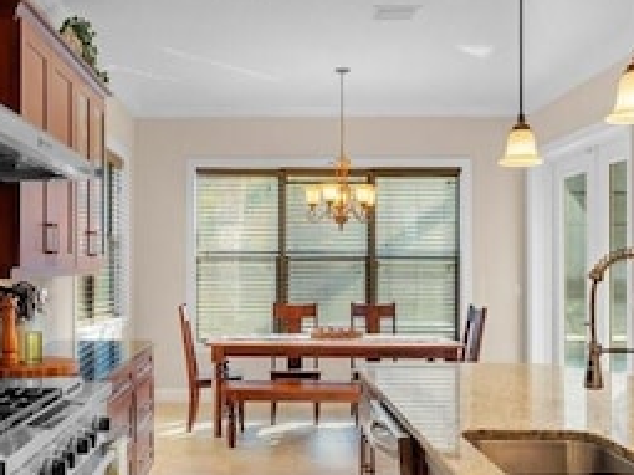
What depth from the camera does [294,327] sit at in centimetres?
715

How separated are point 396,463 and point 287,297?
530 cm

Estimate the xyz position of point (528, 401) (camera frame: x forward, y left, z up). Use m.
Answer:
(2.86, -0.71, -0.56)

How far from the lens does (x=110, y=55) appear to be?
5.70m

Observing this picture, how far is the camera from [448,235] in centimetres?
802

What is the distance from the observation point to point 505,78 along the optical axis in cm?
669

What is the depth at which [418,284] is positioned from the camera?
8004mm

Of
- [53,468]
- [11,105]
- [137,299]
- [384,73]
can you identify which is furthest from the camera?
[137,299]

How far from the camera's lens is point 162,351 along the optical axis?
769 centimetres

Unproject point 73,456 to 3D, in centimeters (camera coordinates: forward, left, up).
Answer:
(262, 79, -71)

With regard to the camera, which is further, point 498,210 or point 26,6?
point 498,210

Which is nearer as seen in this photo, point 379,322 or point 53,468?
point 53,468

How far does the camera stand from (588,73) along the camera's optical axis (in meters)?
6.31

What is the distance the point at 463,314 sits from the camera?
7935 millimetres

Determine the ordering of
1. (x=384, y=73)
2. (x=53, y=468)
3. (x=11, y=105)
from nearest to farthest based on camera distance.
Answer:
(x=53, y=468)
(x=11, y=105)
(x=384, y=73)

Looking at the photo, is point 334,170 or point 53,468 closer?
point 53,468

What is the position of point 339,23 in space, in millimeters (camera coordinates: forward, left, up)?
(5062, -124, 1305)

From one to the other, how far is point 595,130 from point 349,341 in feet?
7.79

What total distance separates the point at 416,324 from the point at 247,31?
3.78 m

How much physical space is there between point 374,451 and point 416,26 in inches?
115

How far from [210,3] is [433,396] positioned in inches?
106

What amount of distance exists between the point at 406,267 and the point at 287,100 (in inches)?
77.5

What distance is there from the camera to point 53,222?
3.65m
